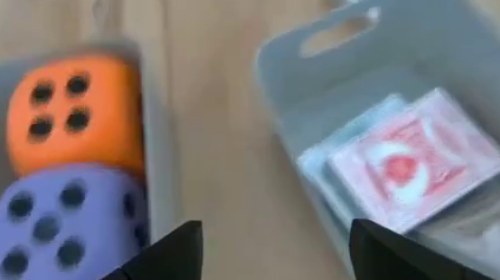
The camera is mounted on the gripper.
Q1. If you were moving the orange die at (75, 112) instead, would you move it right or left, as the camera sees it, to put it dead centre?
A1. right

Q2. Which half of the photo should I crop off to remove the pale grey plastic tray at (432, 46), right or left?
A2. right

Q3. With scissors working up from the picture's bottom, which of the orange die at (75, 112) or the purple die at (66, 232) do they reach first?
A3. the purple die

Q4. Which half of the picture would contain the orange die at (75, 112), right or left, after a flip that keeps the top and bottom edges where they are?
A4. right

